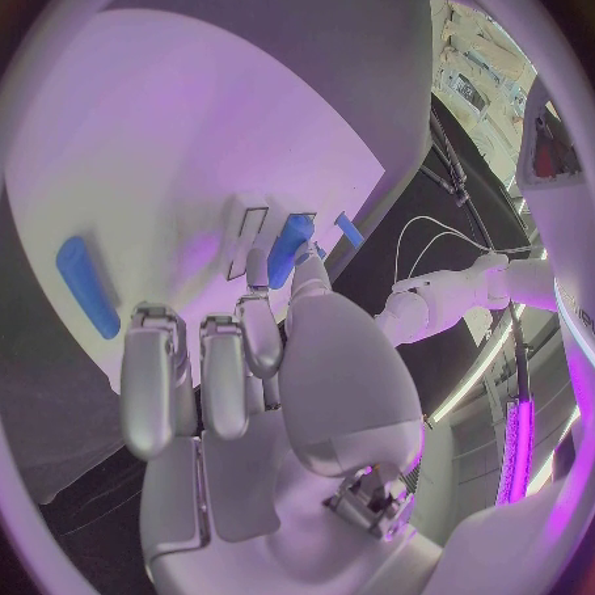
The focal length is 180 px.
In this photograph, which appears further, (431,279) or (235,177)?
(431,279)

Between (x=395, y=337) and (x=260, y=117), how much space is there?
343 millimetres

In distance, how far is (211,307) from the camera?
16.0cm

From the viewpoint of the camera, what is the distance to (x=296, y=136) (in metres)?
0.096

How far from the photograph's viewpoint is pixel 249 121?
0.069 metres

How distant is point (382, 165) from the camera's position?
234 millimetres

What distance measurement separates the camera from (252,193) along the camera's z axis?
10.4 cm

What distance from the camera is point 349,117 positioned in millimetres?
113

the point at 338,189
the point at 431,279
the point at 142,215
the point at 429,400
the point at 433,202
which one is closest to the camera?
the point at 142,215

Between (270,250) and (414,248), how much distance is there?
69.8 centimetres

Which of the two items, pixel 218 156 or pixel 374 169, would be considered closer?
pixel 218 156

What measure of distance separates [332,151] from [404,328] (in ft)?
0.948

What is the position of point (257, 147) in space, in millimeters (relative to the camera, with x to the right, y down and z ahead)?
(-22, -66, 83)

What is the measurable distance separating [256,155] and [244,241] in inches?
1.78

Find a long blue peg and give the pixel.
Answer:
(88, 286)

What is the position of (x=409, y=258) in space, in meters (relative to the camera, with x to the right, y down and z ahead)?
(0.457, -0.128, 0.635)

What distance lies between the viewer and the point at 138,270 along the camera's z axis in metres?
0.072

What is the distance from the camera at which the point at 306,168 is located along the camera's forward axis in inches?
4.90
